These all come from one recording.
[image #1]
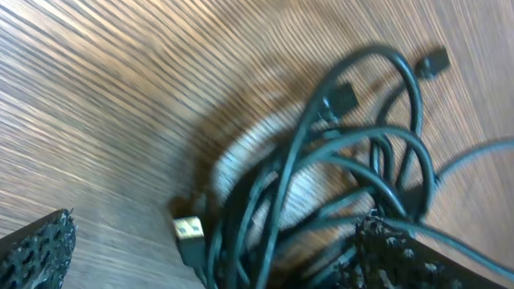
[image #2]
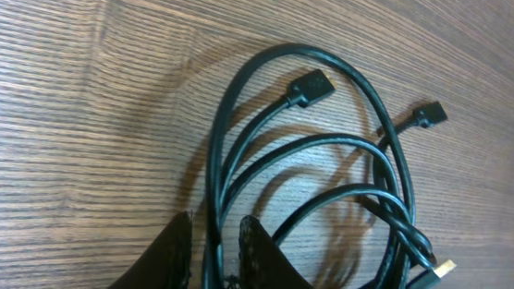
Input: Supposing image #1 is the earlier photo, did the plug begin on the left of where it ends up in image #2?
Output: Yes
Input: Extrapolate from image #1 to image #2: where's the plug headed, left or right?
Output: Right
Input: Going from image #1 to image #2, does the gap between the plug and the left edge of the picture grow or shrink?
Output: Grow
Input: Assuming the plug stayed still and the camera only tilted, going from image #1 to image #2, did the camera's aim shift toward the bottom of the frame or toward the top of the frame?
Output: Toward the bottom of the frame
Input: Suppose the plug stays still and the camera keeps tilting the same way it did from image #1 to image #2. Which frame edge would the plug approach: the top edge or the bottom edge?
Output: The top edge
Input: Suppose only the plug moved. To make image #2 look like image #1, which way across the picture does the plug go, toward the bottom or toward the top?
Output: Toward the bottom
